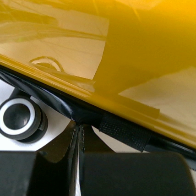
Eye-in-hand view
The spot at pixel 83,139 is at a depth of 9.4 cm.
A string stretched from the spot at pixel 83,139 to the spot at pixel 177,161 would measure 6.6 cm.
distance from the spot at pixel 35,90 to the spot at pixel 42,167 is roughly 9.2 cm
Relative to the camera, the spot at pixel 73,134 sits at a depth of 10.2 cm.
